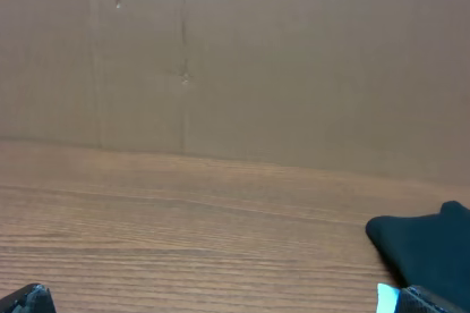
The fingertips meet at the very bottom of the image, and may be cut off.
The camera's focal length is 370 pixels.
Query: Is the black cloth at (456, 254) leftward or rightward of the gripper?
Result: right
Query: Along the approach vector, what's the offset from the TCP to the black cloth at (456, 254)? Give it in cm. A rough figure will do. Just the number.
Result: 23
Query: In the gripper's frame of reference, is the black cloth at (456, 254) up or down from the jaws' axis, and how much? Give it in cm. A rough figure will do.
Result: down: 16
